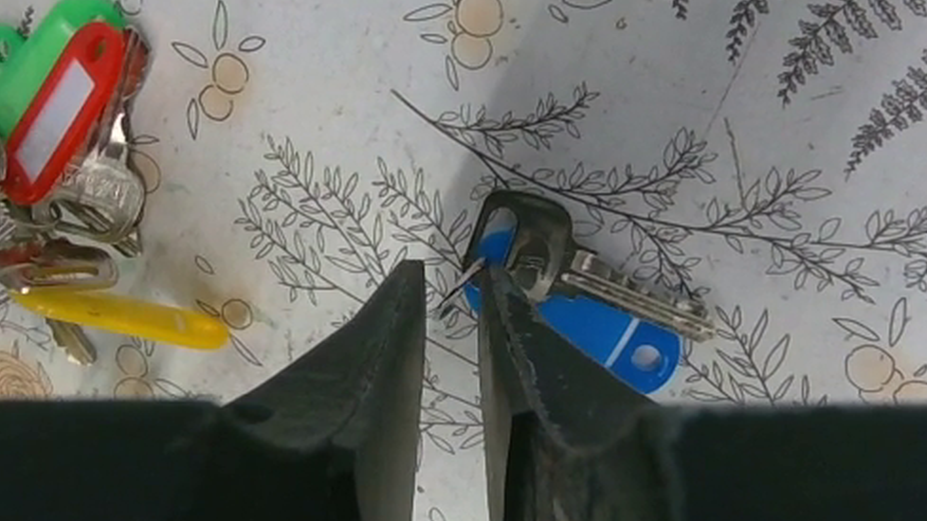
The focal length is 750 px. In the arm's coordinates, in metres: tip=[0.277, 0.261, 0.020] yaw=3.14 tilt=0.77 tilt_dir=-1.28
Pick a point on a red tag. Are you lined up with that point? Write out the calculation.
Red tag: pixel (74, 95)
Spot straight below the gripper: (469, 266)
Offset right in the picture ≈ -0.090 m
Offset up in the picture ≈ 0.038 m
Picture right, in the arm's axes = (cos(yaw), sin(yaw)) = (cos(3.14), sin(3.14)) = (-1.000, 0.002)
Picture up, in the arm's axes = (-sin(yaw), cos(yaw)) = (-0.002, -1.000)
Move = offset right × picture right + offset up × picture up = -0.090 × (-1.000, 0.002) + 0.038 × (-0.002, -1.000) = (0.090, -0.038) m
Goal = tip + move = (0.277, 0.261) + (0.090, -0.038) = (0.367, 0.223) m
Length of the move = √(0.090² + (-0.038)²) = 0.098 m
Lined up (within 0.02 m)? 0.098 ≥ 0.02, so no
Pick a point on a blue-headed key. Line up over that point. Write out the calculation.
Blue-headed key: pixel (622, 323)
Spot straight below the gripper: (469, 266)
Offset right in the picture ≈ 0.033 m
Offset up in the picture ≈ -0.009 m
Picture right, in the arm's axes = (cos(yaw), sin(yaw)) = (cos(3.14), sin(3.14)) = (-1.000, 0.002)
Picture up, in the arm's axes = (-sin(yaw), cos(yaw)) = (-0.002, -1.000)
Move = offset right × picture right + offset up × picture up = 0.033 × (-1.000, 0.002) + (-0.009) × (-0.002, -1.000) = (-0.033, 0.009) m
Goal = tip + move = (0.277, 0.261) + (-0.033, 0.009) = (0.244, 0.270) m
Length of the move = √((-0.033)² + 0.009²) = 0.034 m
Lined up already (within 0.02 m)? 0.034 ≥ 0.02, so no
